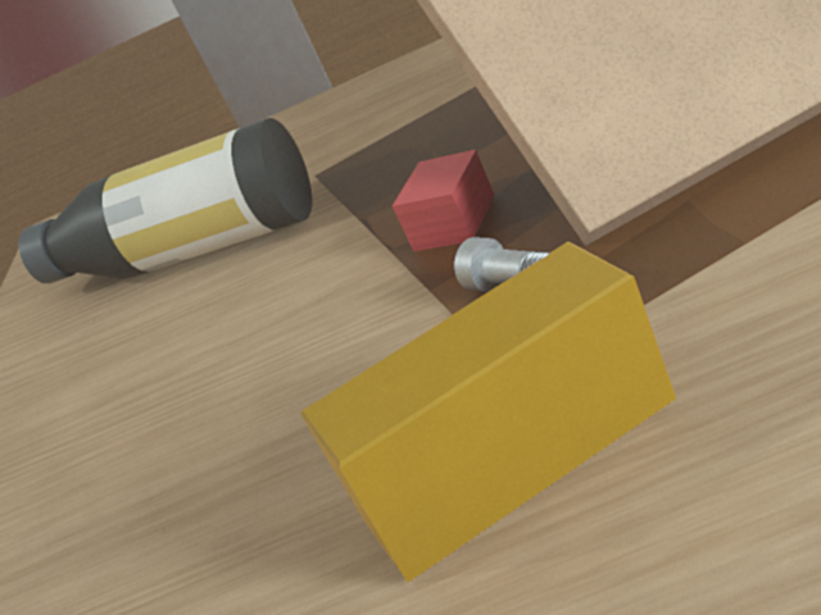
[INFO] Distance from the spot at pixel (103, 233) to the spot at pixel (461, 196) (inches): 7.1 in
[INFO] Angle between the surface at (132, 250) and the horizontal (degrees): 82 deg
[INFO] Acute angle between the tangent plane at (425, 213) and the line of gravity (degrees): 0 deg
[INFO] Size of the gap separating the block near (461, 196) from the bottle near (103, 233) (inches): 2.7 in
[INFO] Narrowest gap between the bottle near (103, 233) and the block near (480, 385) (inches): 7.7 in
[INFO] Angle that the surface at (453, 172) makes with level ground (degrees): 0 deg
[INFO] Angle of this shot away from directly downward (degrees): 61 deg
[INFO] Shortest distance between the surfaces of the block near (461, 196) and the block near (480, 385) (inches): 4.2 in
